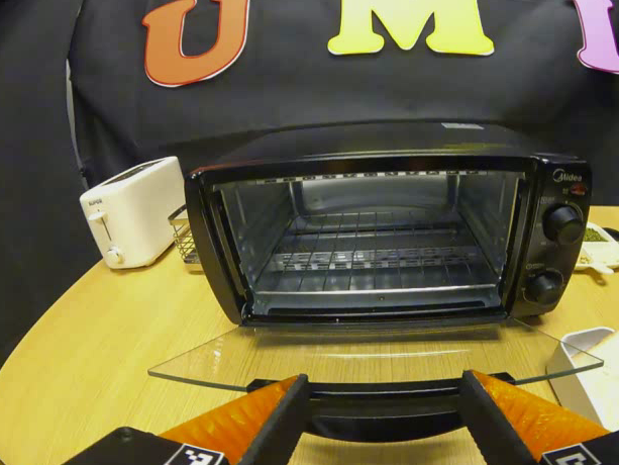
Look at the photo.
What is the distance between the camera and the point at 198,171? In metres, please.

0.240 metres

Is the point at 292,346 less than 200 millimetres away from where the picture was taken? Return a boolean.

false

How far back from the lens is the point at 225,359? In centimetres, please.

28.7 centimetres

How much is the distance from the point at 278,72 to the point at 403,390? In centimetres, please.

61.4 centimetres

